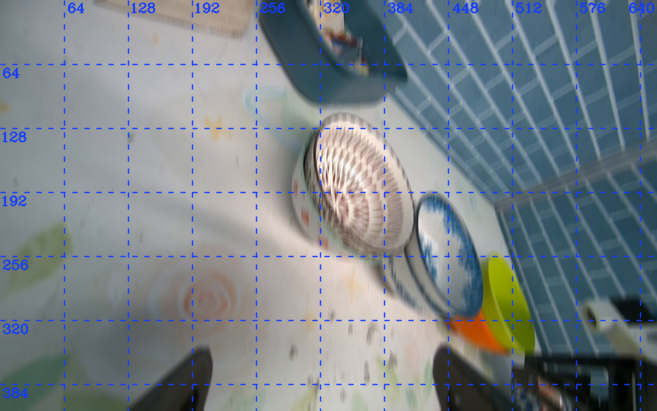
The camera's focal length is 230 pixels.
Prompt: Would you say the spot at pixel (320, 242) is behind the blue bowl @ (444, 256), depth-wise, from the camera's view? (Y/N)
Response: N

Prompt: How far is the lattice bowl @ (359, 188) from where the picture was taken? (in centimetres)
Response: around 25 cm

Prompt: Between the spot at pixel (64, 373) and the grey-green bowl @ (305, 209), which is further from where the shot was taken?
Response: the grey-green bowl @ (305, 209)

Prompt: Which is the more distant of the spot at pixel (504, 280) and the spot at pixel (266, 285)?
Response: the spot at pixel (504, 280)

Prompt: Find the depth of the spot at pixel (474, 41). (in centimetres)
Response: around 44 cm

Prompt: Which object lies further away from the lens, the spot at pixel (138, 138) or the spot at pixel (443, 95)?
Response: the spot at pixel (443, 95)

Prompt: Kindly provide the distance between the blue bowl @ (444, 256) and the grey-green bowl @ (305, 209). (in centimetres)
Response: around 21 cm

